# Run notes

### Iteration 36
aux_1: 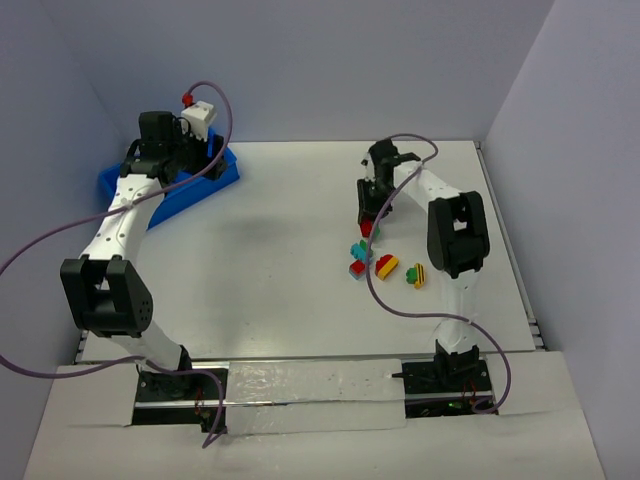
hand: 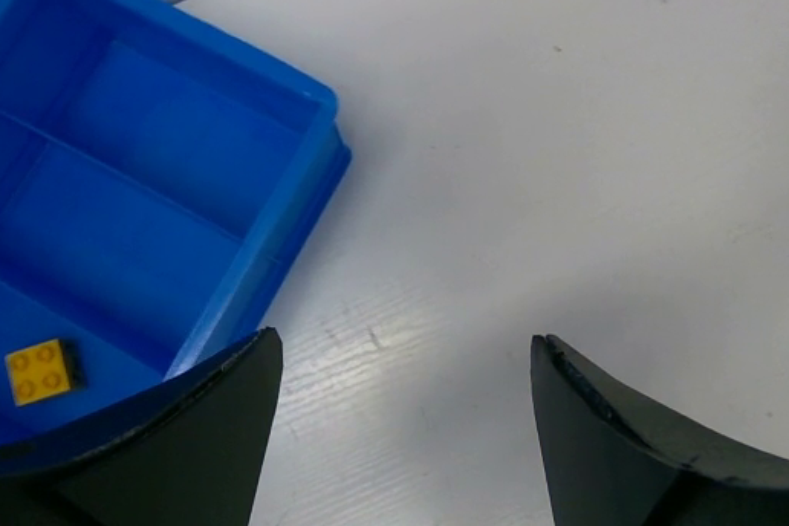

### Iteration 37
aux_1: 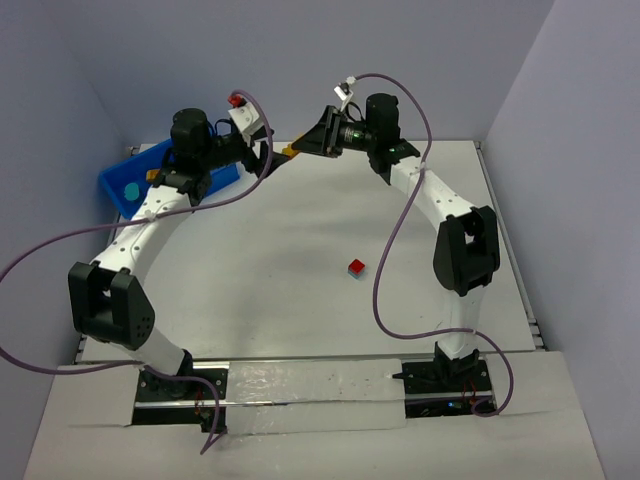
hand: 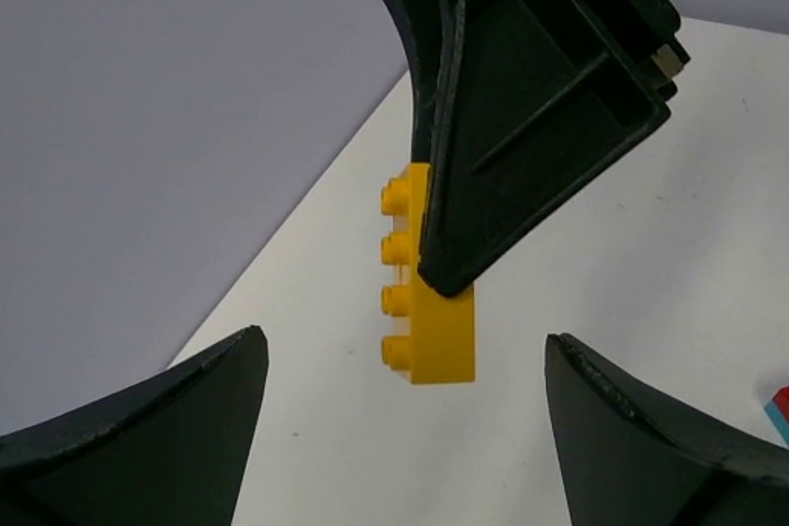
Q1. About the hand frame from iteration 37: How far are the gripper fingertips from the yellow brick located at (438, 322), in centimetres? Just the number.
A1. 2.3

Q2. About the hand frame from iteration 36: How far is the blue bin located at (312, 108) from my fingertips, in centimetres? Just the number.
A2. 21.0

